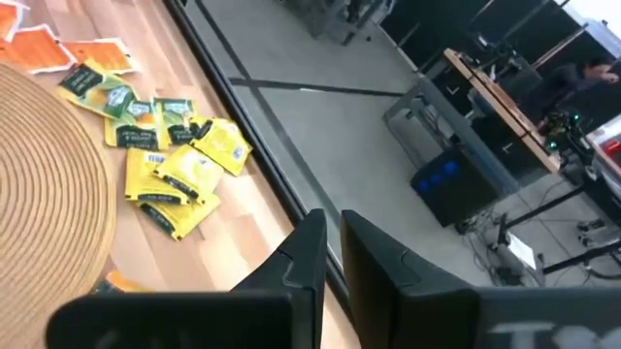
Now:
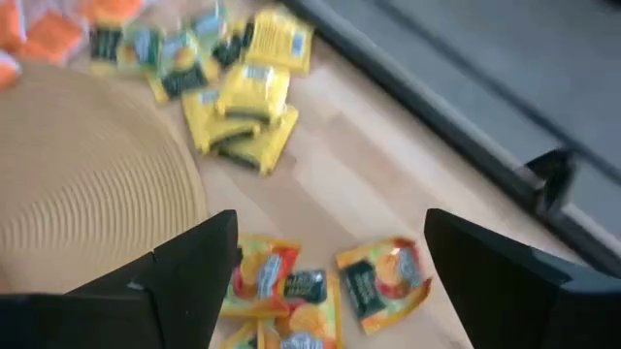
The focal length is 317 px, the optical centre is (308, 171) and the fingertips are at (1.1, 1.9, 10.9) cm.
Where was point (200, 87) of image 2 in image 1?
[149, 148]
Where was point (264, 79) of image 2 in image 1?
[203, 166]
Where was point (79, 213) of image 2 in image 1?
out of view
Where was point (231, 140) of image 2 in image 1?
[159, 198]
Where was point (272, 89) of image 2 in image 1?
[206, 176]
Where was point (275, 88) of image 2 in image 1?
[209, 176]
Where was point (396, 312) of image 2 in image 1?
out of view
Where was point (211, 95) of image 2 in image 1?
[156, 158]
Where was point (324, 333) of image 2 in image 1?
out of view
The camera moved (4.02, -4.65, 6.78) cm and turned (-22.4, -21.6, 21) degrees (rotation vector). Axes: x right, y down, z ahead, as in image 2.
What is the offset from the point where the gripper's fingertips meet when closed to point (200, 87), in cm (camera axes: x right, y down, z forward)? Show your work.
In image 1: (149, 148)
Lens distortion: small
Corrected for the turn = (149, 148) rotated by (22.4, 21.6, -21) degrees = (253, 63)
Parallax in x = 253 - 200 = 53 px
Pixels from centre = 253 - 308 = -55 px
Depth = (focal length · move right - pixels from centre · move ahead) / parallax = (317 · 4.02 - (-55) · 6.78) / 53 = (1274.34 - (-372.9)) / 53 = 1647.24 / 53 = 31.1 cm
Right of the camera = (x - centre x) · depth / focal length = (200 - 308) · 31.1 / 317 = -10.6 cm
Down from the camera = (y - centre y) · depth / focal length = (87 - 171) · 31.1 / 317 = -8.2 cm
From the fingertips = (right, down, depth) - fingertips = (-10.6, -8.2, 31.1) - (1.1, 1.9, 10.9) = (-11.7, -10.1, 20.2) cm
If I closed now, would that point be between the fingertips? no
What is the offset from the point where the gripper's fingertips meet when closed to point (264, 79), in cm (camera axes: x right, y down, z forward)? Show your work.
In image 1: (203, 166)
Lens distortion: small
Corrected for the turn = (203, 166) rotated by (22.4, 21.6, -21) degrees = (304, 58)
Parallax in x = 304 - 264 = 40 px
Pixels from centre = 304 - 308 = -4 px
Depth = (focal length · move right - pixels from centre · move ahead) / parallax = (317 · 4.02 - (-4) · 6.78) / 40 = (1274.34 - (-27.12)) / 40 = 1301.46 / 40 = 32.5 cm
Right of the camera = (x - centre x) · depth / focal length = (264 - 308) · 32.5 / 317 = -4.5 cm
Down from the camera = (y - centre y) · depth / focal length = (79 - 171) · 32.5 / 317 = -9.4 cm
From the fingertips = (right, down, depth) - fingertips = (-4.5, -9.4, 32.5) - (1.1, 1.9, 10.9) = (-5.6, -11.3, 21.6) cm
If I closed now, would that point be between the fingertips? no
